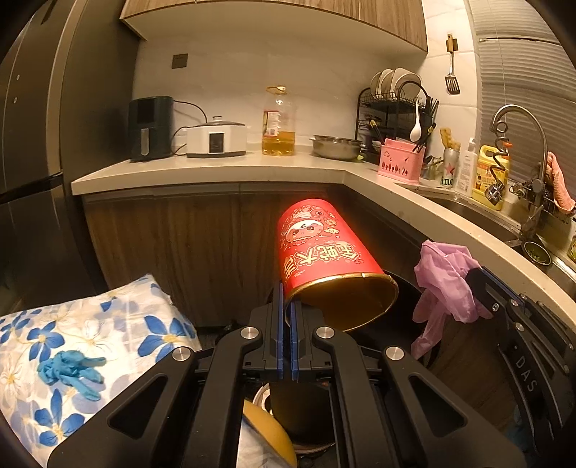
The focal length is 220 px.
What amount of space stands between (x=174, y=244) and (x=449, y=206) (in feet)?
3.346

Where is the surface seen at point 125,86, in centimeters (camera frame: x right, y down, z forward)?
(-83.1, -76.6, 71.8)

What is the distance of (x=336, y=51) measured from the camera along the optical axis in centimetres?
95.0

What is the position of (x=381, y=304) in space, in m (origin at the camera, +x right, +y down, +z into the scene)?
(0.061, 0.045, 0.130)

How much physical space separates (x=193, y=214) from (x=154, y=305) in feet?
1.363

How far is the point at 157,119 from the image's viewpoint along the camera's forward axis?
0.772 m

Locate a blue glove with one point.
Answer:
(68,371)

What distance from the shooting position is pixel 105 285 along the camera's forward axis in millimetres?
701

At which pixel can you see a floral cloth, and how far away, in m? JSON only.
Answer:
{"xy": [108, 324], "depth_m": 0.249}

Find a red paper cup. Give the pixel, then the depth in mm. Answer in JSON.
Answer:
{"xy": [320, 252], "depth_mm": 116}

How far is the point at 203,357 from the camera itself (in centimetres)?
7.0

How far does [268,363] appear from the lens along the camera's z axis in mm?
68

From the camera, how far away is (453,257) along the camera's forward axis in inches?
5.17

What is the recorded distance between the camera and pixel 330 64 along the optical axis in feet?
3.254

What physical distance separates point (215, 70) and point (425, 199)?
1.148m

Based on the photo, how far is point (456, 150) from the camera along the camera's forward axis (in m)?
0.691

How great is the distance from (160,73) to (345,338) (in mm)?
1377

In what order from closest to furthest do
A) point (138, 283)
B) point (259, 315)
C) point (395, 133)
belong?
1. point (259, 315)
2. point (138, 283)
3. point (395, 133)

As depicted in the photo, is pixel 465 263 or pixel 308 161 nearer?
pixel 465 263

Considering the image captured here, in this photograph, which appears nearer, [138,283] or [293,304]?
[293,304]
